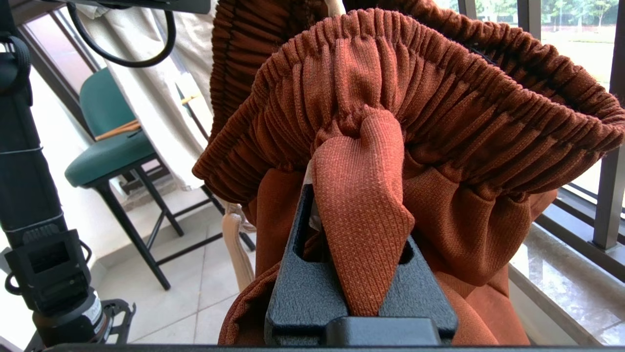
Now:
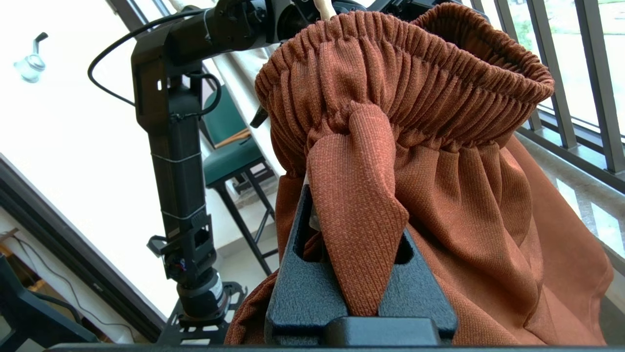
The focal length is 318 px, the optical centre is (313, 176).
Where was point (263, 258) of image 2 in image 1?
[157, 266]
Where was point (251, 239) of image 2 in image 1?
[142, 245]
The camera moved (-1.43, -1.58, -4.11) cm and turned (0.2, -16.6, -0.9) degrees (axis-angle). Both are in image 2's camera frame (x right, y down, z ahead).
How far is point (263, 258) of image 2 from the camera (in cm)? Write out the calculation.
Match in image 1: (157, 266)
Lens distortion: small
Without the rotation = (157, 266) rotated by (-0.2, 16.6, 0.9) degrees = (258, 257)
Disparity in x = 258 - 263 = -5 px, too small to triangulate
Depth by eye ≈ 162.5 cm
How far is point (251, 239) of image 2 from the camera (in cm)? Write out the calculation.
Match in image 1: (142, 245)
Lens distortion: small
Without the rotation = (142, 245) rotated by (-0.2, 16.6, 0.9) degrees = (246, 237)
Disparity in x = 246 - 251 = -5 px, too small to triangulate
Depth by eye ≈ 154.3 cm
